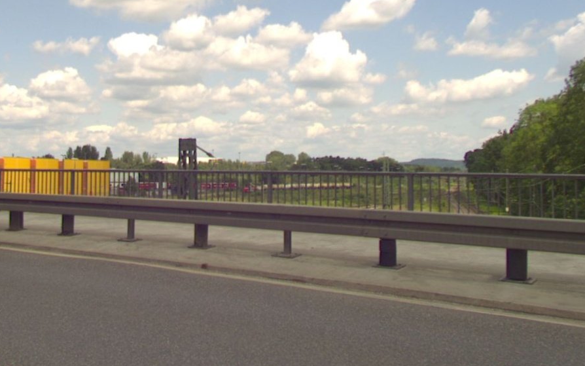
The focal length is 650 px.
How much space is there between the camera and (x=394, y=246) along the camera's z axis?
943 cm

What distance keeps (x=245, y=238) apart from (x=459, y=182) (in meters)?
3.21

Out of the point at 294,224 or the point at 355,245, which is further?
the point at 355,245

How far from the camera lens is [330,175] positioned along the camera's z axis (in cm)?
1099

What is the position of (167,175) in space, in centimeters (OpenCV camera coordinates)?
(-247, -14, 1267)

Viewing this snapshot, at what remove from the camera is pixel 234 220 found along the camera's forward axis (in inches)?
328

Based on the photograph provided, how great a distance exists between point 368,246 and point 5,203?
4.89 m

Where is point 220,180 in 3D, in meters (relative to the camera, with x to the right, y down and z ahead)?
(-1.37, -0.04, 12.12)

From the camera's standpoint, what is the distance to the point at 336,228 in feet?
25.2

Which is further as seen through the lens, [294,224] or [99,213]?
[99,213]

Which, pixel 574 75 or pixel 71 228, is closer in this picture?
pixel 71 228

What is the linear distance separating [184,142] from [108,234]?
6.36 meters

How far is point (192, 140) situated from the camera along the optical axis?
16.6 metres

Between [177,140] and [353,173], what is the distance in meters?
6.95

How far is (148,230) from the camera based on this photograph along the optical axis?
1099 centimetres

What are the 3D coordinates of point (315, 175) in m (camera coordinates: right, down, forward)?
(0.35, -0.14, 11.19)

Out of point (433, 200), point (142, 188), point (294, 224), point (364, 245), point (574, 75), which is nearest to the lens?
point (294, 224)

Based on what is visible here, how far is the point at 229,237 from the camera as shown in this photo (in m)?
10.1

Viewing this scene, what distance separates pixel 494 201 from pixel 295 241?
9.35ft

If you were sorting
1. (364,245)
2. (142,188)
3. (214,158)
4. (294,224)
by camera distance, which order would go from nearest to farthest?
(294,224), (364,245), (142,188), (214,158)

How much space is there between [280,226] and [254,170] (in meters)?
3.74

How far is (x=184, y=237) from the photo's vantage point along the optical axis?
10.1 metres

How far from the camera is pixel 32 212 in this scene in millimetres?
10113
